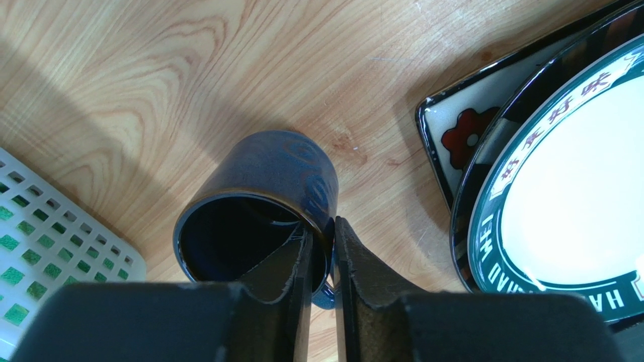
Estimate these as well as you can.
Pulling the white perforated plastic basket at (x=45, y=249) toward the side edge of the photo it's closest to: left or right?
left
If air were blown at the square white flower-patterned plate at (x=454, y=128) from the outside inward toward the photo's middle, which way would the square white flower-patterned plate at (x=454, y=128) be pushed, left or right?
left
